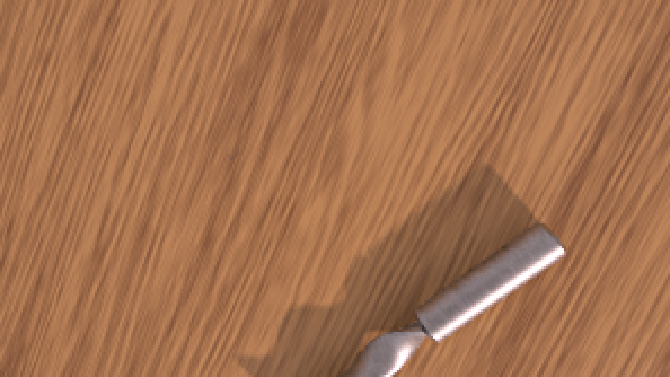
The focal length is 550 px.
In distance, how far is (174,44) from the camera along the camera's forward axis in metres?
0.161

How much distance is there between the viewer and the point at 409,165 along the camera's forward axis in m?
0.161

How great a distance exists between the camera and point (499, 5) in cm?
15.3

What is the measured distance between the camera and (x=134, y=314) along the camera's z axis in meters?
0.173

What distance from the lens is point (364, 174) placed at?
0.162 metres

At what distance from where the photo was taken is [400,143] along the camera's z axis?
0.160m
